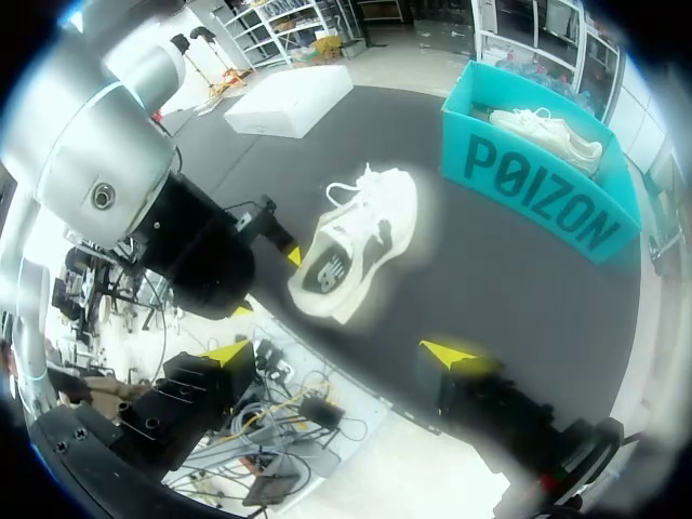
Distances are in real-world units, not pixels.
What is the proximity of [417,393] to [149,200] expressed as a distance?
0.39m

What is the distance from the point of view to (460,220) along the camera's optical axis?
357 mm

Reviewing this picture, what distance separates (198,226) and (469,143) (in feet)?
1.23

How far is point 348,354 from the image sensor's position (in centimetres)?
34.2

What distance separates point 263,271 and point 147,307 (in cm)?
194.1

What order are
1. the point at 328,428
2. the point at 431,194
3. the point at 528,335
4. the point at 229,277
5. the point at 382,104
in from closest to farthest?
the point at 229,277, the point at 528,335, the point at 431,194, the point at 382,104, the point at 328,428

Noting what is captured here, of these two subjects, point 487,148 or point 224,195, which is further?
point 224,195

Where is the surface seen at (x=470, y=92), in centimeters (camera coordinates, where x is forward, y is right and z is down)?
(37.1, 32.3, -41.4)

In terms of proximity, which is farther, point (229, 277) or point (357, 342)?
point (357, 342)

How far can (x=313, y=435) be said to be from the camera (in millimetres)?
832

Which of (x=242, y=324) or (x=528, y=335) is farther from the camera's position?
(x=242, y=324)

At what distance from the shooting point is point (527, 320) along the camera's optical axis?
26.4 centimetres

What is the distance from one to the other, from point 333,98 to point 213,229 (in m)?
0.64

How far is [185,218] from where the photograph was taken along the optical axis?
0.448ft

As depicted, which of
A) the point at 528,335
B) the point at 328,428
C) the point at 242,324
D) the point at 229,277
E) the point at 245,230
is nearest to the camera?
the point at 229,277

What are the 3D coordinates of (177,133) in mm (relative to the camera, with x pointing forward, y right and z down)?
(1156, -1170, -934)

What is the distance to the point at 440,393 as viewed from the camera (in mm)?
84

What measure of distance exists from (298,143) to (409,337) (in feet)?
1.79

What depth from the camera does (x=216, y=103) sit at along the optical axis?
1.03 m

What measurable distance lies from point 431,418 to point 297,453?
0.73m

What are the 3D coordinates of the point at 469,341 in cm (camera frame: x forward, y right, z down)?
(29.0, 19.8, 12.0)

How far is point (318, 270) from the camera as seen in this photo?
0.35 metres

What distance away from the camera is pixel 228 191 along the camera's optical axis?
0.59 metres
